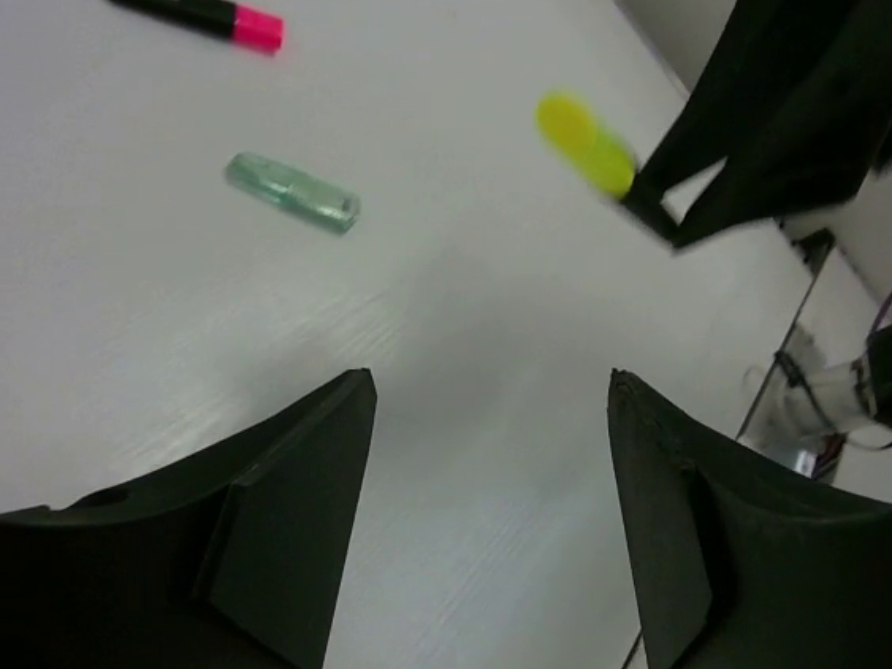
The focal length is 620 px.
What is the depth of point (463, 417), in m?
0.428
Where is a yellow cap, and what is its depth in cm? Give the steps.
Position in the image: (564, 119)
Edges: (543, 100), (630, 186)
Apparent size = sqrt((630 - 543)^2 + (186 - 100)^2) = 122 px
Real size ≈ 3.8 cm
Depth = focal length * real size / apparent size = 620 * 3.8 / 122 = 19.3 cm
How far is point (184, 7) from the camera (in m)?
0.401
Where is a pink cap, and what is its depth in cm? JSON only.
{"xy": [259, 29], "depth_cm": 42.8}
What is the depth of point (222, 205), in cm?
38.4
